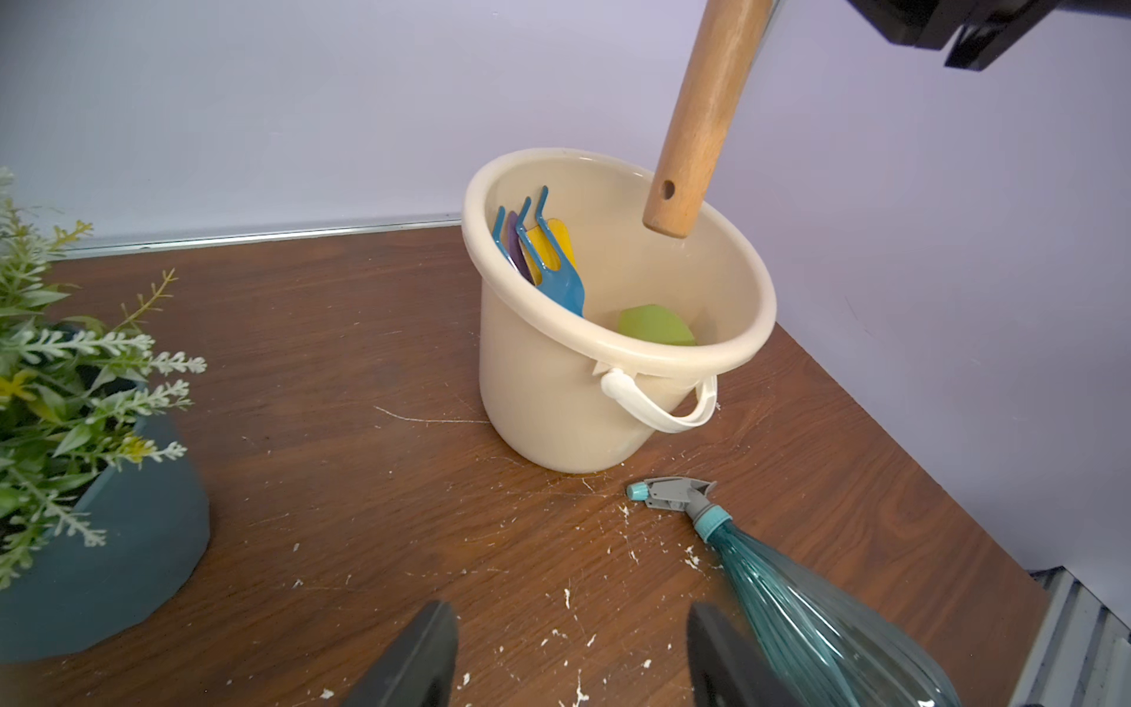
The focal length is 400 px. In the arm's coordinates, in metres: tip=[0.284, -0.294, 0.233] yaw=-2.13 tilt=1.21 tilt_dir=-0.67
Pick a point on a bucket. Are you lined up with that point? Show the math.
Bucket: at (579, 389)
Going straight down, the gripper lands at: (474, 698)
Gap right in the picture ≈ 0.032 m
Gap up in the picture ≈ 0.134 m
Picture right, in the arm's axes = (cos(yaw), sin(yaw)) = (cos(-2.13), sin(-2.13)) = (-0.531, -0.848)
Picture up, in the arm's axes = (-sin(yaw), cos(yaw)) = (0.848, -0.531)
Move = gap right * picture right + gap up * picture up = 0.032 * (-0.531, -0.848) + 0.134 * (0.848, -0.531) = (0.097, -0.098) m
Goal = tip + move = (0.284, -0.294) + (0.097, -0.098) = (0.381, -0.392) m
Length of the move = sqrt(0.097^2 + (-0.098)^2) = 0.138 m
Lined up (within 0.02 m)? 0.138 >= 0.02, so no
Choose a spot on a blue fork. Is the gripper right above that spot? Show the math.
Blue fork: at (563, 288)
Going straight down, the gripper lands at: (474, 698)
Gap right in the picture ≈ 0.025 m
Gap up in the picture ≈ 0.245 m
Picture right, in the arm's axes = (cos(yaw), sin(yaw)) = (cos(-2.13), sin(-2.13)) = (-0.531, -0.848)
Picture up, in the arm's axes = (-sin(yaw), cos(yaw)) = (0.848, -0.531)
Move = gap right * picture right + gap up * picture up = 0.025 * (-0.531, -0.848) + 0.245 * (0.848, -0.531) = (0.194, -0.151) m
Goal = tip + move = (0.284, -0.294) + (0.194, -0.151) = (0.478, -0.445) m
Length of the move = sqrt(0.194^2 + (-0.151)^2) = 0.246 m
Lined up (within 0.02 m)? 0.246 >= 0.02, so no
